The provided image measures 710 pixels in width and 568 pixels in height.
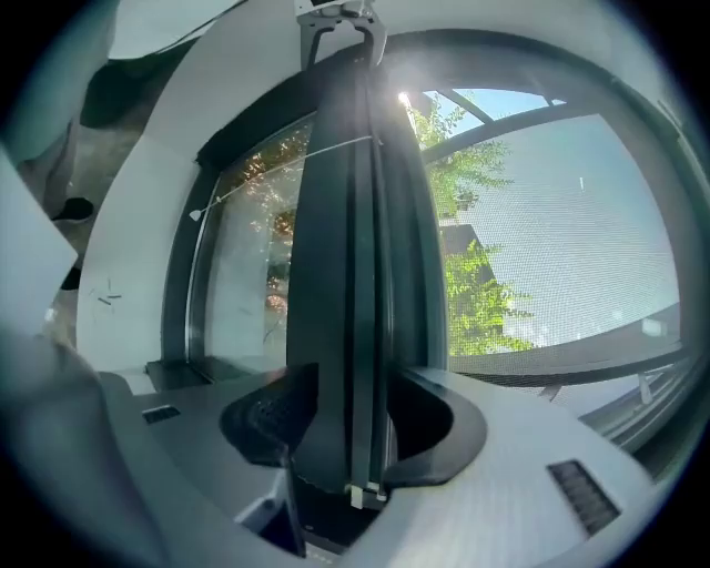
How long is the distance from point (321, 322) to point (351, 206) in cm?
9.8

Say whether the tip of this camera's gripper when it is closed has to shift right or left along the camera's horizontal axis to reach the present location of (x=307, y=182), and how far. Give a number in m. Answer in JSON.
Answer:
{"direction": "left", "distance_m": 0.037}

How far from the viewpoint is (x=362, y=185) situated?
0.126m

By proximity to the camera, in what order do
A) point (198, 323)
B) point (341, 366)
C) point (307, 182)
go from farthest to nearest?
point (198, 323) → point (307, 182) → point (341, 366)

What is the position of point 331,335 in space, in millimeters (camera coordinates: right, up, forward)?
(-17, -44, 131)

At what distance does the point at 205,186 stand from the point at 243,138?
0.226 meters

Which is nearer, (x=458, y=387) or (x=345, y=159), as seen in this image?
(x=458, y=387)

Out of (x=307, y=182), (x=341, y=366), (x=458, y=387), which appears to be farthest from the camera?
(x=307, y=182)

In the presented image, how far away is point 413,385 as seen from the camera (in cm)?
6.5

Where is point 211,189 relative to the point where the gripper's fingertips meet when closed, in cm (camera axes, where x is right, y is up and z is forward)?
(-52.0, 39.5, 36.5)

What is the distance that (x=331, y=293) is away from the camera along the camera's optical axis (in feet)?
0.454

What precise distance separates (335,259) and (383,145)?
0.377 feet

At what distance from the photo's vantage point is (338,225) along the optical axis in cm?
14.6

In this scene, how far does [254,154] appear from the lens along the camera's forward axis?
1.406ft

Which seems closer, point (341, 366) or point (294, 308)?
point (341, 366)

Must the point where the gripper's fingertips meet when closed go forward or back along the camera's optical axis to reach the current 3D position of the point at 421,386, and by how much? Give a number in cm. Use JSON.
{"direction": "back", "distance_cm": 4.7}

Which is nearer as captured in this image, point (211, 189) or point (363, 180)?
point (363, 180)

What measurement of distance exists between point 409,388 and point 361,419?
6.7 centimetres

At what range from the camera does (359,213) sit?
12.7 centimetres

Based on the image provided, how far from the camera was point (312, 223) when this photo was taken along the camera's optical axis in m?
0.157

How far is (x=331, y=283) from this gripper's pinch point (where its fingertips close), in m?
0.062

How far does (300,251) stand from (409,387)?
0.142m

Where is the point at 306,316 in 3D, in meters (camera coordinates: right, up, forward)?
(-0.041, -0.032, 0.144)

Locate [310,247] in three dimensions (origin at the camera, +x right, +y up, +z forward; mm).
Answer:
(-41, 31, 156)

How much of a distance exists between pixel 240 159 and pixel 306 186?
0.587 metres

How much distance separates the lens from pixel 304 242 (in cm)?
15.8

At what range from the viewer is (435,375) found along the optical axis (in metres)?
0.065
